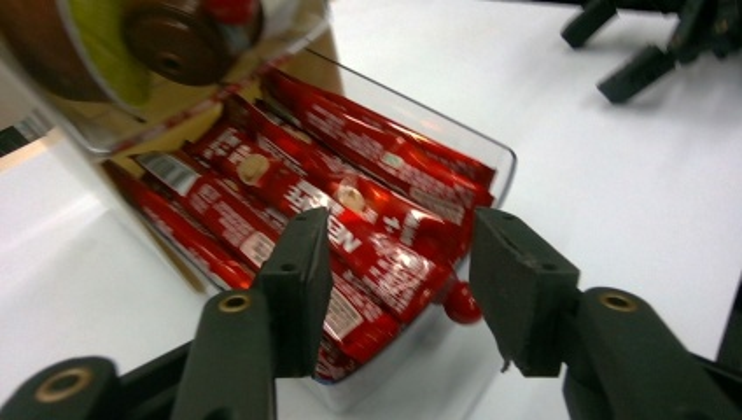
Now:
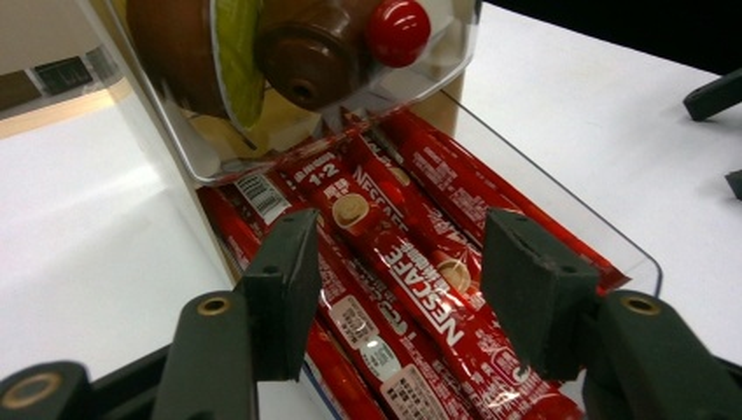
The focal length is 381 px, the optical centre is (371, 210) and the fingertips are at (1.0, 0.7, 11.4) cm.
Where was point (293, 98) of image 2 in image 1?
[165, 73]
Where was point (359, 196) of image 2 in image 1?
[259, 155]
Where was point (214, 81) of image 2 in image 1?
[78, 59]
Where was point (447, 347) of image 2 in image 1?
[346, 254]
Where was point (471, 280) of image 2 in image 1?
[364, 200]
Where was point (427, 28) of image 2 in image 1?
out of view
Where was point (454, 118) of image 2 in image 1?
[338, 78]
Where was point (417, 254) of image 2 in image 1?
[313, 189]
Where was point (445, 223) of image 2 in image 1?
[338, 161]
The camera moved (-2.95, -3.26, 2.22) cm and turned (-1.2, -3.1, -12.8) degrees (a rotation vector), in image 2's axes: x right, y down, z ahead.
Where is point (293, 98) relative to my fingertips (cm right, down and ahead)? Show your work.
In image 1: (165, 73)
Lens distortion: small
Without the rotation = (165, 73) rotated by (1.2, 3.1, 12.8) degrees = (224, 28)
Disparity in y = 28 - 98 = -70 px
Pixels from centre = 28 - 210 = -182 px
Depth = (focal length · move down - pixels from centre · move ahead) / disparity = (381 · (-3.26) - (-182) · 2.22) / (-70) = (-1242.06 - (-404.04)) / (-70) = -838.02 / (-70) = 12.0 cm
Right of the camera = (x - centre x) · depth / focal length = (293 - 371) · 12.0 / 381 = -2.5 cm
Down from the camera = (y - centre y) · depth / focal length = (98 - 210) · 12.0 / 381 = -3.5 cm
From the fingertips = (right, down, depth) - fingertips = (-2.5, -3.5, 12.0) - (1.0, 0.7, 11.4) = (-3.5, -4.2, 0.6) cm
If I closed now, would that point be between the fingertips? no
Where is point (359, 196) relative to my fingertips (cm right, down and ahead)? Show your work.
In image 1: (259, 155)
Lens distortion: small
Without the rotation = (259, 155) rotated by (1.2, 3.1, 12.8) degrees = (296, 127)
Disparity in y = 127 - 196 = -69 px
Pixels from centre = 127 - 210 = -83 px
Depth = (focal length · move down - pixels from centre · move ahead) / disparity = (381 · (-3.26) - (-83) · 2.22) / (-69) = (-1242.06 - (-184.26)) / (-69) = -1057.8 / (-69) = 15.3 cm
Right of the camera = (x - centre x) · depth / focal length = (359 - 371) · 15.3 / 381 = -0.5 cm
Down from the camera = (y - centre y) · depth / focal length = (196 - 210) · 15.3 / 381 = -0.6 cm
From the fingertips = (right, down, depth) - fingertips = (-0.5, -0.6, 15.3) - (1.0, 0.7, 11.4) = (-1.5, -1.3, 3.9) cm
If I closed now, would that point be between the fingertips? no
